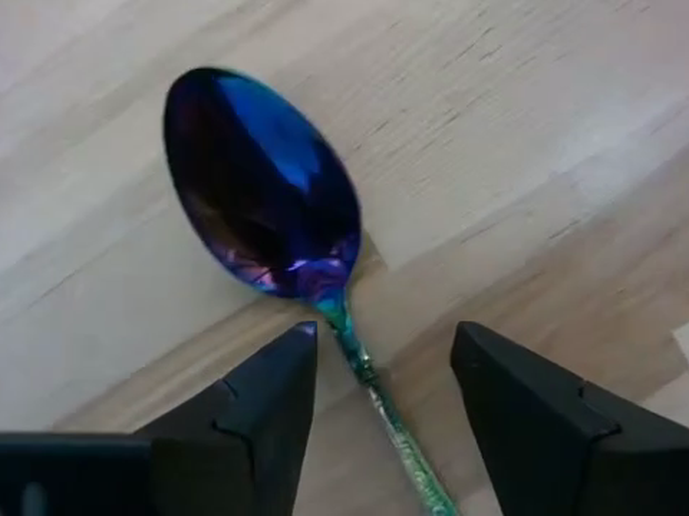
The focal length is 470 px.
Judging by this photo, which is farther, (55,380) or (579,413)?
(55,380)

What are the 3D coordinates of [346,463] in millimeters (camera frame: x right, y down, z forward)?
(1, 49, 109)

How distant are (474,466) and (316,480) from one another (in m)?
0.037

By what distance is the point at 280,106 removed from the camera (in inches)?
3.64

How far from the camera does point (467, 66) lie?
0.328 ft

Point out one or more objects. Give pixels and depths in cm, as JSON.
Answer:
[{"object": "iridescent spoon", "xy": [269, 187], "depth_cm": 9.6}]

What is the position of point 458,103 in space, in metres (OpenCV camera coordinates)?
(0.025, -0.034, 0.101)

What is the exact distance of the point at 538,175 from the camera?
100 mm

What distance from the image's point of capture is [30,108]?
0.361 feet

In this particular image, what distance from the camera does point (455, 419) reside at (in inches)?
4.16

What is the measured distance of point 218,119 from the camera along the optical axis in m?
0.092

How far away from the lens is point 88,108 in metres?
0.109

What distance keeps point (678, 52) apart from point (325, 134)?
0.077m

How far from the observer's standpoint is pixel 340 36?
10.2 centimetres

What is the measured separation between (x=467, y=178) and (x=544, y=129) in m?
0.019

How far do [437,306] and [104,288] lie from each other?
0.079 m

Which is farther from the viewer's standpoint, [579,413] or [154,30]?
[154,30]
